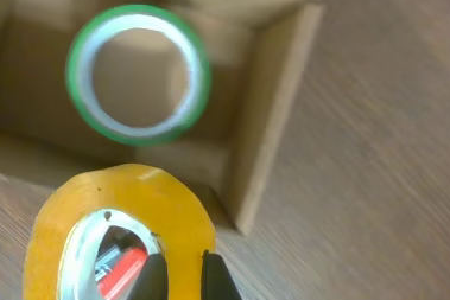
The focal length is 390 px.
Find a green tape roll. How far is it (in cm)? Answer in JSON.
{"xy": [127, 18], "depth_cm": 24.6}
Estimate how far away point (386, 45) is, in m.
0.31
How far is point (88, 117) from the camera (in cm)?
25.1
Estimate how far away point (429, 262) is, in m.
0.34
